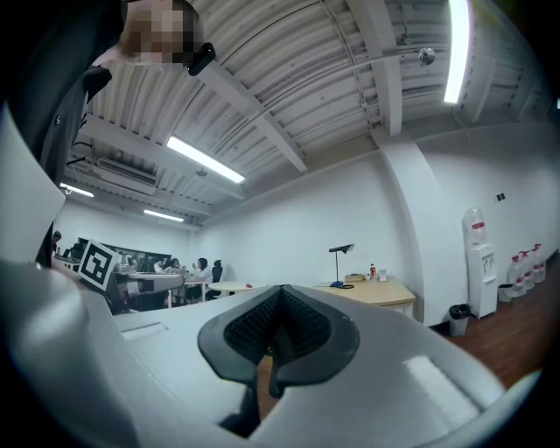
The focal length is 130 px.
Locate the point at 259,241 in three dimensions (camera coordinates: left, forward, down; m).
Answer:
(0.512, 2.817, 0.468)

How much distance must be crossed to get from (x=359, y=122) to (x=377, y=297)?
7.869ft

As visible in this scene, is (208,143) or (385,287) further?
(208,143)

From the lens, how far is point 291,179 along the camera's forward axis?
2548mm

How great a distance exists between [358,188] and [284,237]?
1.541m

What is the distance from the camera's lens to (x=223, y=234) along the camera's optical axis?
11.972 ft

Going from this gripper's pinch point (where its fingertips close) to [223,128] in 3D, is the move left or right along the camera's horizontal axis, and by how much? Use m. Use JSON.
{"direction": "left", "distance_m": 0.910}

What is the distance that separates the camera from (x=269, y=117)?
1.489 metres

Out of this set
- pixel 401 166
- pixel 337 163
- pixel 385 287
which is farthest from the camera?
pixel 337 163

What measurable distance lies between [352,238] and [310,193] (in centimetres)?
107.2

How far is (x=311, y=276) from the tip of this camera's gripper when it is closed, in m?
2.174

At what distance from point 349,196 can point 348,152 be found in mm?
800

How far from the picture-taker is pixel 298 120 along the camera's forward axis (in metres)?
1.700

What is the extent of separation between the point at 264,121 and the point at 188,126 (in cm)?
126.7

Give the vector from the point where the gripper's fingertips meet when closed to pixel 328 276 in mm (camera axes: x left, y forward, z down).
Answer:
(-711, 1785, 808)

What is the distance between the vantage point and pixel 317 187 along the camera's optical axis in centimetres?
231.2

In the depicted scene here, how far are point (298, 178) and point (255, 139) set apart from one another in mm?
1048

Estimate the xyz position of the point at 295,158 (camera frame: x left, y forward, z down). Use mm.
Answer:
(-207, 2099, -1040)

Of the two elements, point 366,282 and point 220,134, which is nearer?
point 366,282

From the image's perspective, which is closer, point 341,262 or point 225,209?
point 341,262

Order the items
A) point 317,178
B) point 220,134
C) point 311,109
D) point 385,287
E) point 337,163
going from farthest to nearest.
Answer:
1. point 317,178
2. point 337,163
3. point 220,134
4. point 311,109
5. point 385,287

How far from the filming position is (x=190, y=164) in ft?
7.344

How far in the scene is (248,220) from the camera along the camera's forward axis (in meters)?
3.140

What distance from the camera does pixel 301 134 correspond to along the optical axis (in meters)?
1.949

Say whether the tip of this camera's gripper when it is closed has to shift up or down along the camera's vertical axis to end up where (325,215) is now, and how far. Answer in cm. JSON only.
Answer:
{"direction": "up", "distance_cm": 13.2}

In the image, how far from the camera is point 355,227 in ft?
5.975

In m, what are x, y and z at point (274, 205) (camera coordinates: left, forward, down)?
(0.185, 2.791, -0.327)
